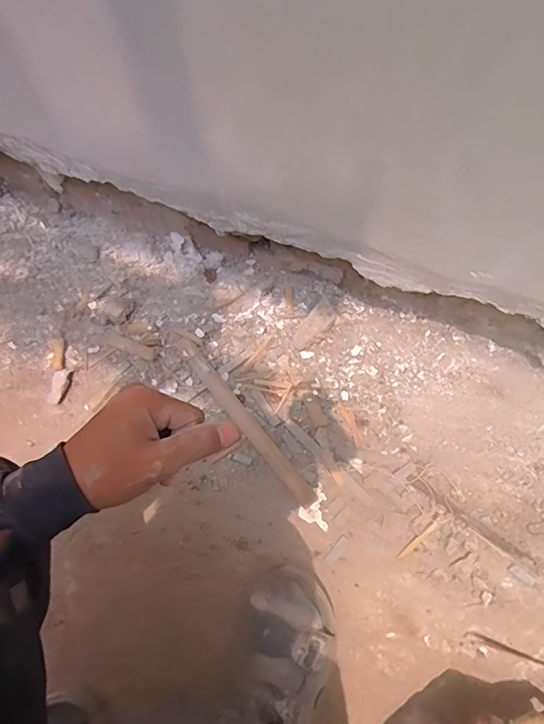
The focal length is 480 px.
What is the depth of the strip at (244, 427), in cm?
66.5
